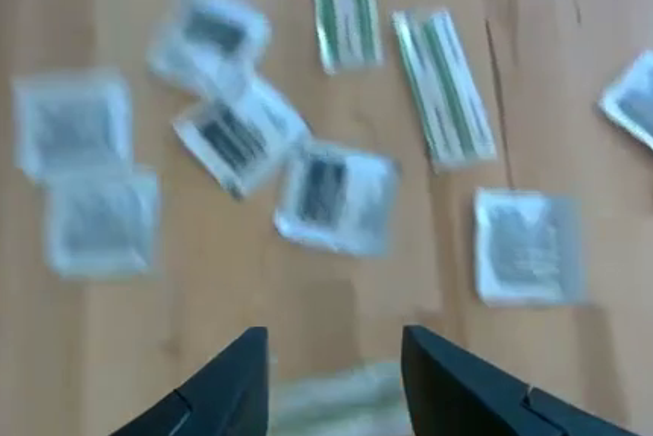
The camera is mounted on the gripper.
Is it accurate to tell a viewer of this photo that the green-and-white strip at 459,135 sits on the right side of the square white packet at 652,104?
no

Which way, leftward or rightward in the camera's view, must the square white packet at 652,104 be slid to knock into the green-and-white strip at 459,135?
leftward

